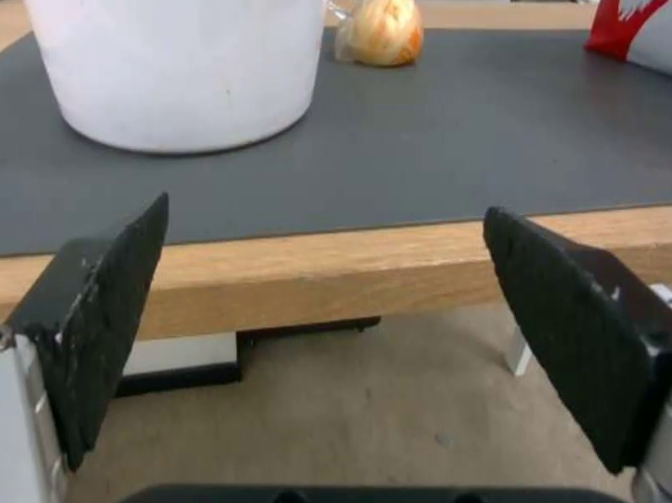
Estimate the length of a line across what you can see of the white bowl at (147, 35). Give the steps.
Actual size ≈ 18.1 cm
Edge pixels: (33, 28), (320, 46)
Size in pixels = sqrt((320 - 33)^2 + (46 - 28)^2) = 288 px
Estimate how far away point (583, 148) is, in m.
0.306
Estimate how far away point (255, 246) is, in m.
0.209
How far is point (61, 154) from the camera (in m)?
0.262
